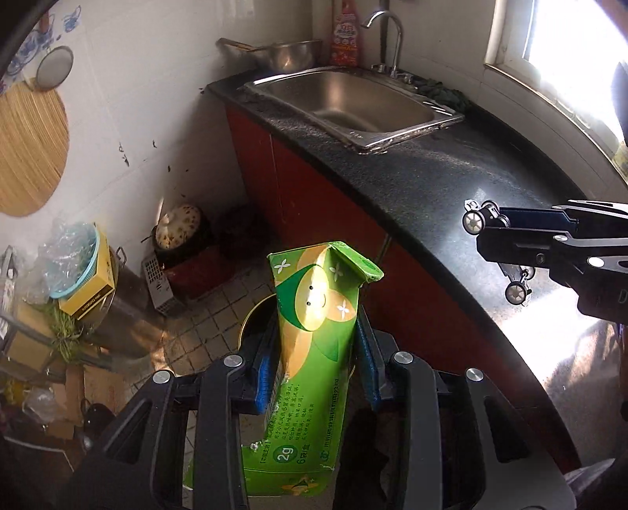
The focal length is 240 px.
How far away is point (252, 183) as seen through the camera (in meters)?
0.931

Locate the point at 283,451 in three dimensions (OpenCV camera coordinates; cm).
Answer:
(-1.1, 7.1, 6.5)

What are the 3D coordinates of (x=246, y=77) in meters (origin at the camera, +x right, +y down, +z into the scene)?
(-0.231, -0.593, 0.626)

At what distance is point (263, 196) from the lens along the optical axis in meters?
0.894

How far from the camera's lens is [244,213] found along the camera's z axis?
1047mm

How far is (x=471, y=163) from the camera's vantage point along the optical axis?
35.4 cm

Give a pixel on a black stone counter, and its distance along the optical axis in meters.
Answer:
(452, 157), 0.360 meters

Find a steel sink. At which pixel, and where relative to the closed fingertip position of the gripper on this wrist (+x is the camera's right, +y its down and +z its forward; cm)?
(353, 101), offset (12.9, -54.3, 55.1)

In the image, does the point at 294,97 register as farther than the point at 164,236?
No

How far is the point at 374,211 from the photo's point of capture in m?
0.300

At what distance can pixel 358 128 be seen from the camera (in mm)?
696

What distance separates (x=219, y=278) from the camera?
1.035m

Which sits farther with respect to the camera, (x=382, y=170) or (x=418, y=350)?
(x=418, y=350)

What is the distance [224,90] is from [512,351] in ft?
2.854

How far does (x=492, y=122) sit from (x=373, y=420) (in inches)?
40.66

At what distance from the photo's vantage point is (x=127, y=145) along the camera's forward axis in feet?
1.974

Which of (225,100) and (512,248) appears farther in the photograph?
(225,100)

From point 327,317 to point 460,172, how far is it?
14.83 inches

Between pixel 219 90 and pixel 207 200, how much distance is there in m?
0.549

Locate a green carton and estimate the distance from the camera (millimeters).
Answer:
(309,353), 83 millimeters
